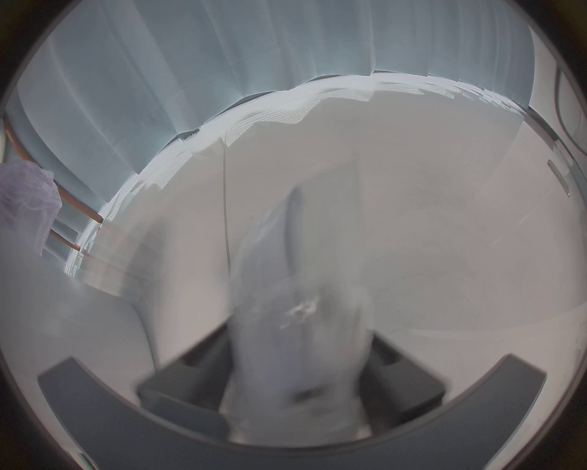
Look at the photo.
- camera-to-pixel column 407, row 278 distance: 9.2 cm.
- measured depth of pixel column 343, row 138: 17.9 cm.
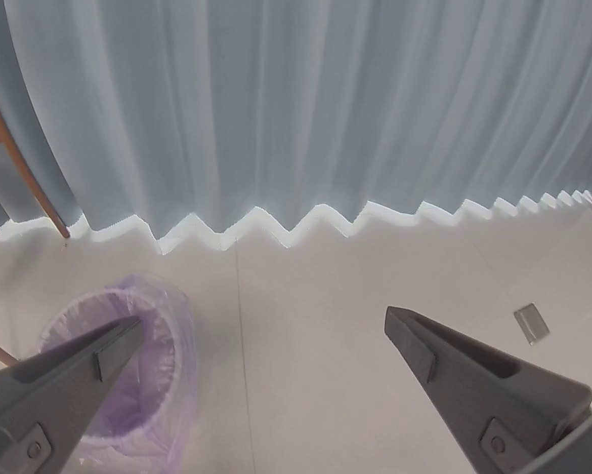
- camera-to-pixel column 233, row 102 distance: 48.0 cm.
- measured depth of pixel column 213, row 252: 71.5 cm.
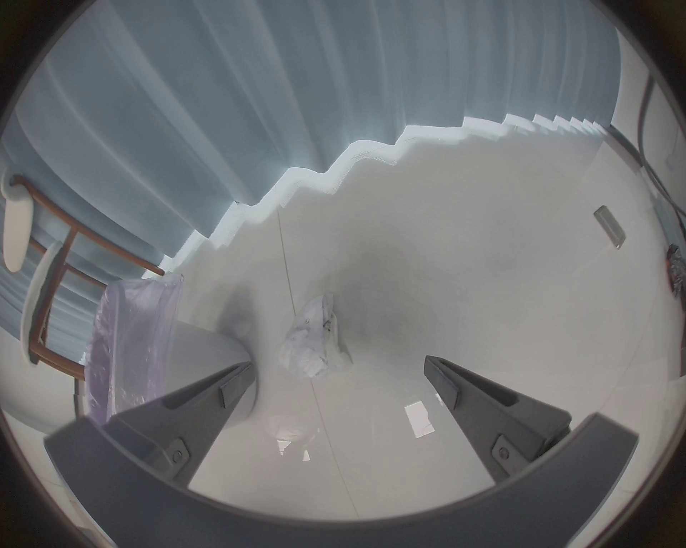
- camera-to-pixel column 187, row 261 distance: 51.4 cm.
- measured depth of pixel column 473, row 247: 28.4 cm.
